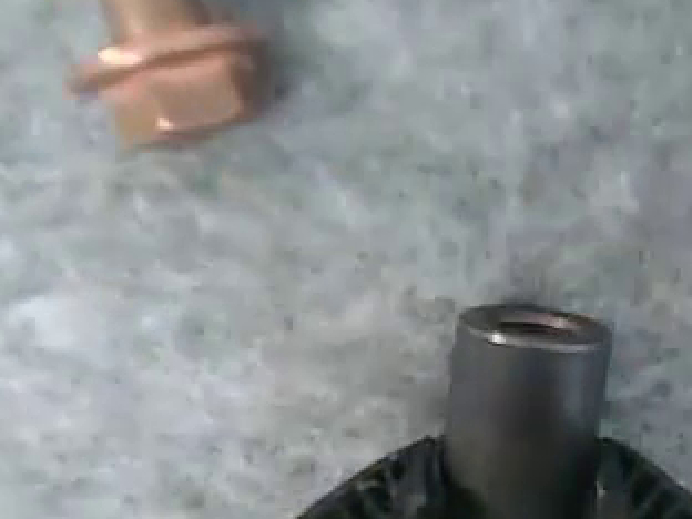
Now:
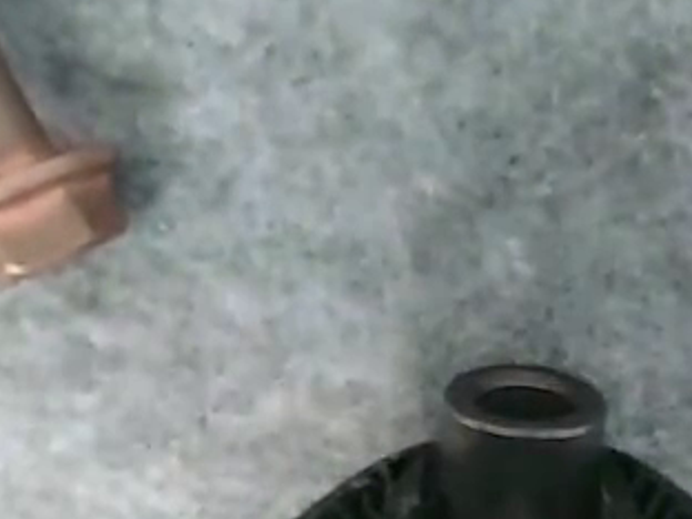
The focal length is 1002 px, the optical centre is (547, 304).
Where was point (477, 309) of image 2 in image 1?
[575, 242]
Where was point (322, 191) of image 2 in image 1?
[448, 110]
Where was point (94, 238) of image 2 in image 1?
[239, 113]
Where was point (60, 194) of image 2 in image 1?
[220, 60]
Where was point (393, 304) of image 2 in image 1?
[495, 227]
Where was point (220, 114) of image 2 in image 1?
[363, 24]
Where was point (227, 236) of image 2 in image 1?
[349, 141]
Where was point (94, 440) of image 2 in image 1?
[178, 325]
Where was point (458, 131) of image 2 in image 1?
[586, 70]
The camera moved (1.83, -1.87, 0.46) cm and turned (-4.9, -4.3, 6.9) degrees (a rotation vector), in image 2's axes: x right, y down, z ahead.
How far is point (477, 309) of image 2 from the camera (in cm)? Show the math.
Same point in image 1: (575, 242)
Lens distortion: small
With the camera's turn undone = (575, 242) rotated by (4.9, 4.3, -6.9) degrees = (638, 147)
Parallax in y = 147 - 309 = -162 px
Pixels from centre = 147 - 304 = -157 px
Depth = (focal length × move down - pixels from centre × move ahead) / parallax = (1002 × (-1.87) - (-157) × 0.46) / (-162) = (-1873.74 - (-72.22)) / (-162) = -1801.52 / (-162) = 11.1 cm
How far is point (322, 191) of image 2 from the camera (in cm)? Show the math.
Same point in image 1: (448, 110)
Lens distortion: small
With the camera's turn undone = (448, 110) rotated by (4.9, 4.3, -6.9) degrees = (494, 30)
Parallax in x = 494 - 322 = 172 px
Pixels from centre = 494 - 547 = -53 px
Depth = (focal length × move right - pixels from centre × move ahead) / parallax = (1002 × 1.83 - (-53) × 0.46) / 172 = (1833.66 - (-24.38)) / 172 = 1858.04 / 172 = 10.8 cm
